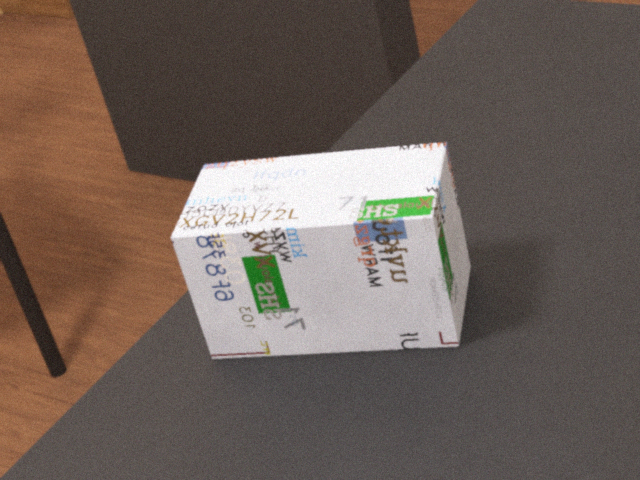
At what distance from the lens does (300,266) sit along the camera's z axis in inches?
24.10

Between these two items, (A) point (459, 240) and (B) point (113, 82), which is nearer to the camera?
(A) point (459, 240)

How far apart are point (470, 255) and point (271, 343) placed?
0.116 meters

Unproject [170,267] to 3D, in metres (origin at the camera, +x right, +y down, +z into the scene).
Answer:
(-0.262, 0.048, 2.325)

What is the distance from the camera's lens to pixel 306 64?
219.9 centimetres

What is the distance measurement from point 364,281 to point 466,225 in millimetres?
113

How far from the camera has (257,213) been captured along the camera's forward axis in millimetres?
615

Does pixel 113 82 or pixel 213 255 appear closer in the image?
pixel 213 255

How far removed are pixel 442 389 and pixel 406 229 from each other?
76 millimetres

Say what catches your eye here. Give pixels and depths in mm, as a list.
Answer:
- box (326, 253): 605 mm

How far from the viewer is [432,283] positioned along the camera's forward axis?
604 mm

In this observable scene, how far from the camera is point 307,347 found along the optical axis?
0.641 m

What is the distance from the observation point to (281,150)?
2.357m

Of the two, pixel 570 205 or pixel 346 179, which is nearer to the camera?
pixel 346 179

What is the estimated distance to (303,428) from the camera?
1.972 feet

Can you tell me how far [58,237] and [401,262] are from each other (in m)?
1.964

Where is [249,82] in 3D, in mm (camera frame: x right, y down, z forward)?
(-122, -273, 2300)

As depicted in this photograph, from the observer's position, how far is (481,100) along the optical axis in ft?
2.658
